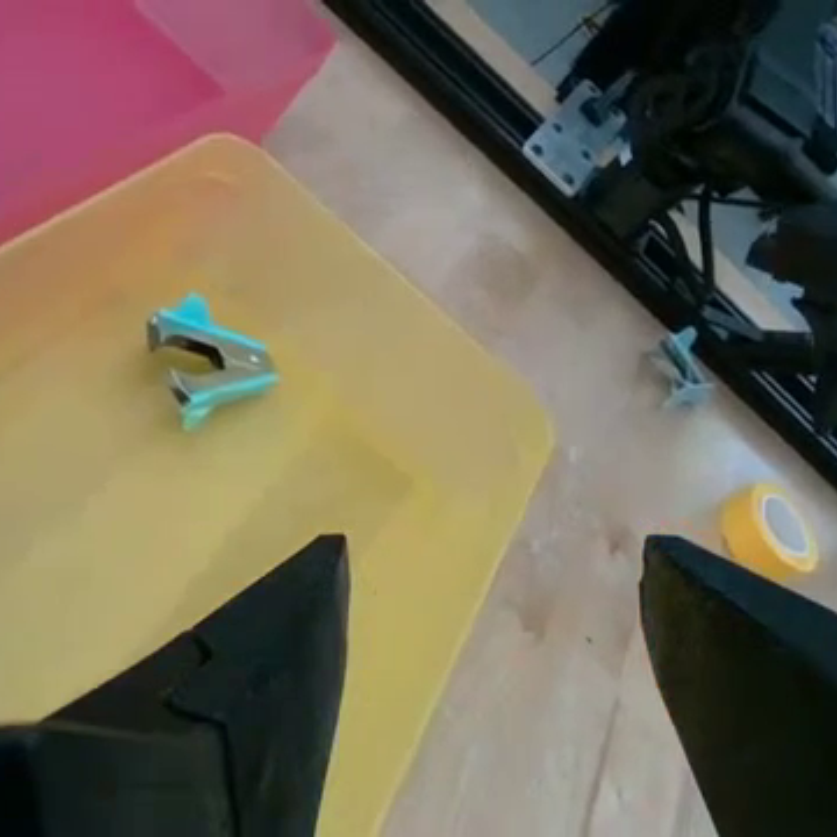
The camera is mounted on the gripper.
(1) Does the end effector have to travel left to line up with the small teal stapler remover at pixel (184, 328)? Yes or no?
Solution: Yes
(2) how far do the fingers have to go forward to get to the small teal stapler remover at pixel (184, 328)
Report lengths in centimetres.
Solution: 19.2
